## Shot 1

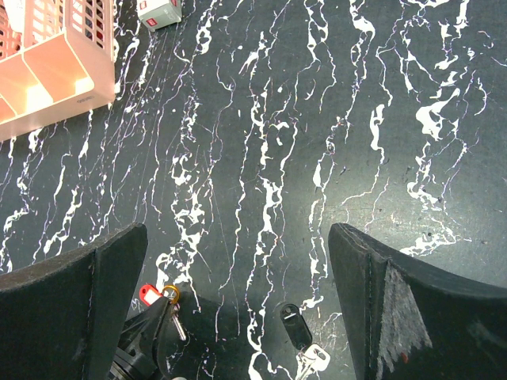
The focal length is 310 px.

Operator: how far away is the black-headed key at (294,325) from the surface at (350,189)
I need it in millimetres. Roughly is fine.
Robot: 159 millimetres.
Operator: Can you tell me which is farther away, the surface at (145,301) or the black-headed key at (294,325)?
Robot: The surface at (145,301).
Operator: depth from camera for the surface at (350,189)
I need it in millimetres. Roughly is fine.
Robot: 340 millimetres.
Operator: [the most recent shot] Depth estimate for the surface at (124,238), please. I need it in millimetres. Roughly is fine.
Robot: 120 millimetres.
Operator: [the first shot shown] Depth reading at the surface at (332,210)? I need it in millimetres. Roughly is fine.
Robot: 342 millimetres.
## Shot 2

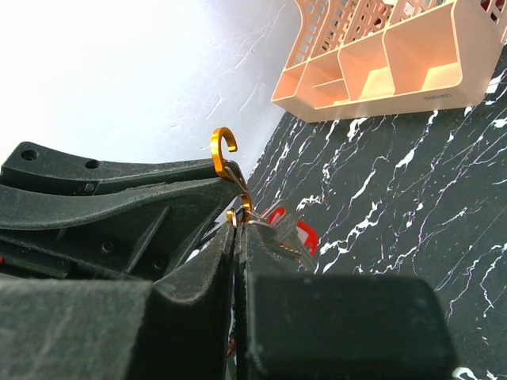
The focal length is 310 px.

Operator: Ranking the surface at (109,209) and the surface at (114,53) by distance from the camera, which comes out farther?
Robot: The surface at (114,53).
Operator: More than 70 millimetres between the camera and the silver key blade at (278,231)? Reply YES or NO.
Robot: YES.
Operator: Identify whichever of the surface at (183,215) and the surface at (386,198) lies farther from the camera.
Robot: The surface at (386,198).
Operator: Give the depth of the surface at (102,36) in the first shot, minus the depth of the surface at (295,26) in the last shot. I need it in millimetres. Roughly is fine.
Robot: -181 millimetres.
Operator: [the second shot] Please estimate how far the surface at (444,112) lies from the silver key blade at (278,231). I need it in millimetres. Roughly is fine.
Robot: 308 millimetres.
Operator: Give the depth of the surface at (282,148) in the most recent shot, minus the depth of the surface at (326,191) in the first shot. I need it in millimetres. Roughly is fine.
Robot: 314 millimetres.
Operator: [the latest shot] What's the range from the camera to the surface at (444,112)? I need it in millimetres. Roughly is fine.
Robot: 357 millimetres.
